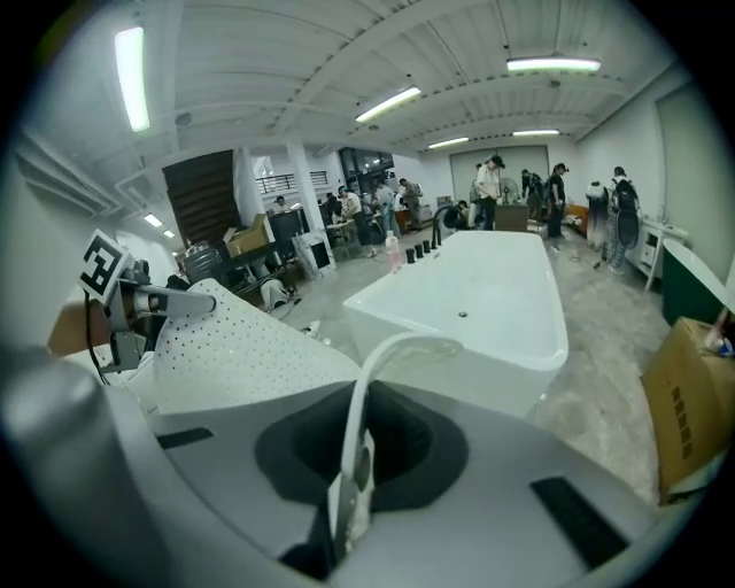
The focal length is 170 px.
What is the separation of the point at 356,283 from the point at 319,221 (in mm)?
1723

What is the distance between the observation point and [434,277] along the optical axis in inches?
40.53

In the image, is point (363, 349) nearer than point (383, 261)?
Yes

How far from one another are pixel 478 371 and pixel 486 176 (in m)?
3.035

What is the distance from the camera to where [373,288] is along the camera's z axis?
0.774 metres

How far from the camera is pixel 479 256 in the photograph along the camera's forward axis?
140.6 cm

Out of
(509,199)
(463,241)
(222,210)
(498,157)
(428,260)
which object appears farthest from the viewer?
(509,199)

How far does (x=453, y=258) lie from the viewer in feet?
4.051

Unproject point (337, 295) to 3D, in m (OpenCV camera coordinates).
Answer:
(-0.447, -0.004, 2.211)

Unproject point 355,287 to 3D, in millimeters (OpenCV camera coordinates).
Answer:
(-218, -113, 2325)

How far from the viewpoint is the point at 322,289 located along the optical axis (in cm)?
249.6

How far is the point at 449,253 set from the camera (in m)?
1.189

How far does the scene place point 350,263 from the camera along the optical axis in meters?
3.414

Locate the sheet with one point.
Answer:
(236,343)

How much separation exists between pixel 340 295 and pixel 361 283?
38.6cm

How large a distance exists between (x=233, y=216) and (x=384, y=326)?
4728 mm

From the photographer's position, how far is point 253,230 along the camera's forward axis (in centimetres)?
253.3

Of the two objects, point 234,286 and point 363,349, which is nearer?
point 363,349

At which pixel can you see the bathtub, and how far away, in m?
(484, 300), 1.205 m
